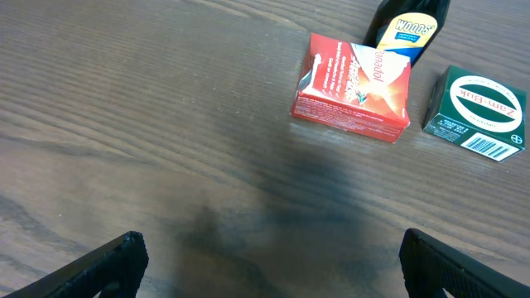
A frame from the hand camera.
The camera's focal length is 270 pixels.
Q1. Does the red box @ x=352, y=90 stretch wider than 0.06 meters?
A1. yes

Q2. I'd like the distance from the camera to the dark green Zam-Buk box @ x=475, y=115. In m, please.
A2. 0.206

